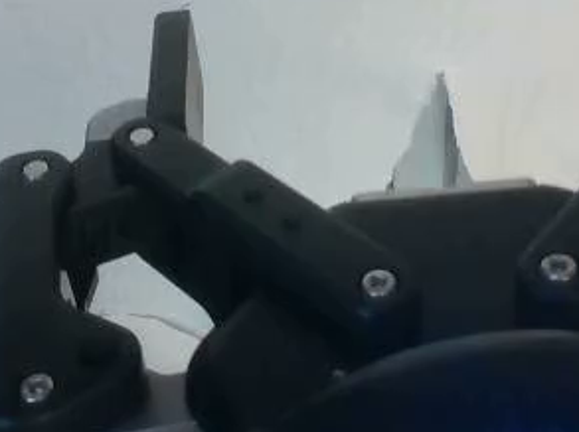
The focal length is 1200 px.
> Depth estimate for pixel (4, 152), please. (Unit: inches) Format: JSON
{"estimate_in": 29.4}
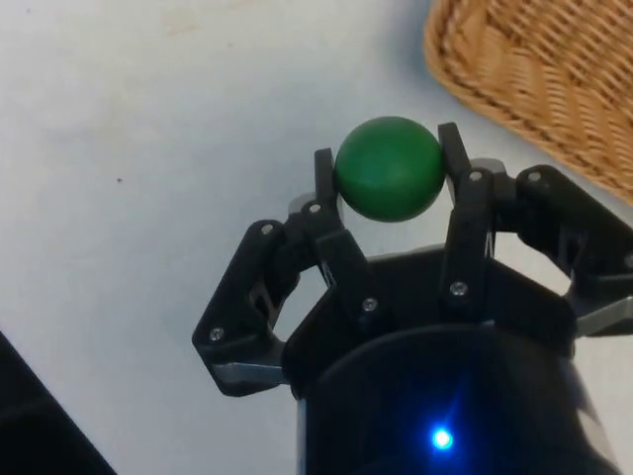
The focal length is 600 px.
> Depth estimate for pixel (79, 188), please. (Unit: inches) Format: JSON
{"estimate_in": 16.6}
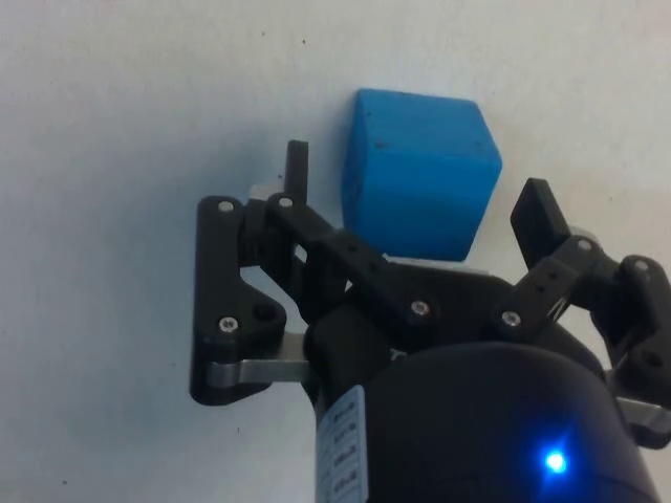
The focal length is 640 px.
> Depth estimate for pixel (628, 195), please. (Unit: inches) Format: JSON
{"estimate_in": 12.1}
